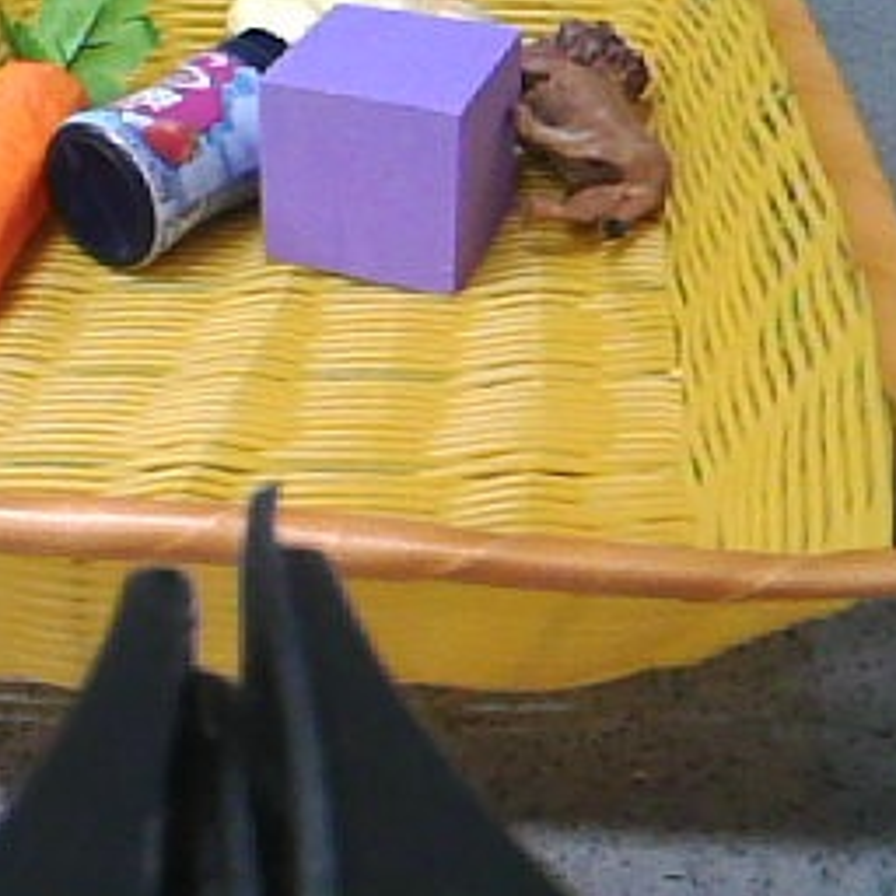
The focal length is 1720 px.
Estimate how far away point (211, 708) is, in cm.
9.6
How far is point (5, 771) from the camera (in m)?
0.353
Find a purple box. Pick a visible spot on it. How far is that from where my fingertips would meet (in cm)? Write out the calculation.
Where the fingertips would meet: pixel (243, 695), depth ≈ 11.7 cm
Purple box: pixel (386, 113), depth ≈ 46.7 cm
Ahead = object depth − fingertip depth = 46.7 − 11.7 = 35.0 cm
Right of the fingertips ≈ 4.8 cm
Down from the fingertips ≈ -6.1 cm
Straight-line distance = √(ahead² + right² + down²) = √(35.0² + 4.8² + (-6.1)²) = 35.9 cm
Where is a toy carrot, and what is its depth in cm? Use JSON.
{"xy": [89, 36], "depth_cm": 57.6}
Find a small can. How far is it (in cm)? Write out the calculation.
Position in the image: (145, 166)
Opposite edges: (152, 88), (214, 214)
Apparent size = √((214 − 152)² + (214 − 88)²) = 140 px
Actual size ≈ 4.1 cm
Depth = focal length × actual size / apparent size = 1720 × 4.1 / 140 = 50.4 cm
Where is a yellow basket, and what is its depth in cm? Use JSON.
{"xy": [666, 446], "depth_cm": 41.7}
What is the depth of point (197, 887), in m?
0.087
